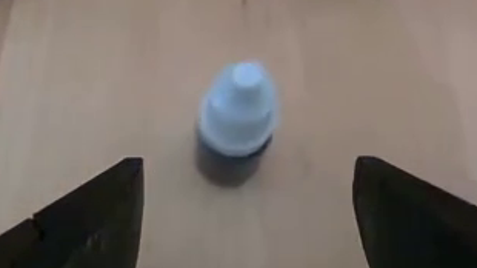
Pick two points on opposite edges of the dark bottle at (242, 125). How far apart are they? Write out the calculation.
Actual size ≈ 1.7 cm
Endpoints: (200, 110), (271, 135)
Apparent size = sqrt((271 - 200)^2 + (135 - 110)^2) = 75 px
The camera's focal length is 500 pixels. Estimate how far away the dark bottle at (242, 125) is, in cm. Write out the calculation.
Distance = focal length * actual size / apparent size = 500 * 1.7 / 75 = 11.3 cm
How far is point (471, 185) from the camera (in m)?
0.141
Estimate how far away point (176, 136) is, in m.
0.144
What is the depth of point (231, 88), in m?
0.103
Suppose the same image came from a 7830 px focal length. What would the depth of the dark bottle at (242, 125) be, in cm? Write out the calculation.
Distance = focal length * actual size / apparent size = 7830 * 1.7 / 75 = 177.5 cm
